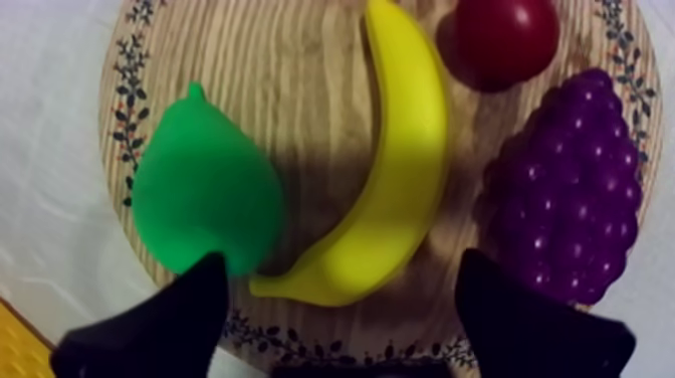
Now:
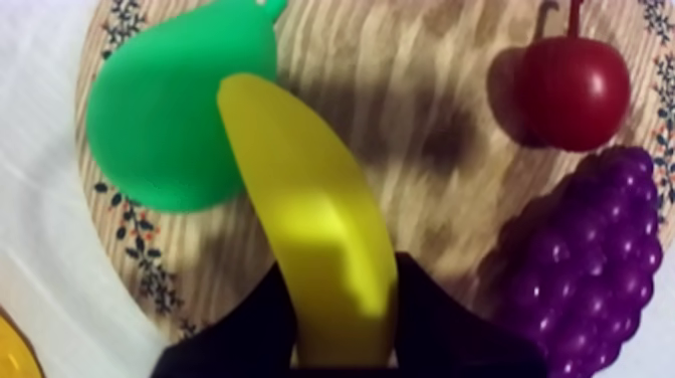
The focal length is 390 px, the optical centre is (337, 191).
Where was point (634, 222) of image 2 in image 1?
[602, 130]
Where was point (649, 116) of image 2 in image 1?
[598, 40]
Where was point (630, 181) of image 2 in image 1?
[589, 96]
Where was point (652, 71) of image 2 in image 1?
[590, 0]
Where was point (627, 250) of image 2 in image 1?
[600, 155]
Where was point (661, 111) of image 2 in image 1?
[609, 33]
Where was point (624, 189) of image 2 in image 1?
[585, 104]
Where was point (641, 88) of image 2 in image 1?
[583, 18]
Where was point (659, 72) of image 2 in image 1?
[597, 0]
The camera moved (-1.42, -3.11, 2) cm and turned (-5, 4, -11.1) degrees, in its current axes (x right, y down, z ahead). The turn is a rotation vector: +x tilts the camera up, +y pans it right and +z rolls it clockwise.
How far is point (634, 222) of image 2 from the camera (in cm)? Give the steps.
In image 1: (602, 130)
Lens distortion: too large to triangulate
Estimated depth ~ 13.1 cm
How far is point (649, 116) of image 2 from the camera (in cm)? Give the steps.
In image 1: (598, 40)
Lens distortion: too large to triangulate
Estimated depth ~ 15.3 cm
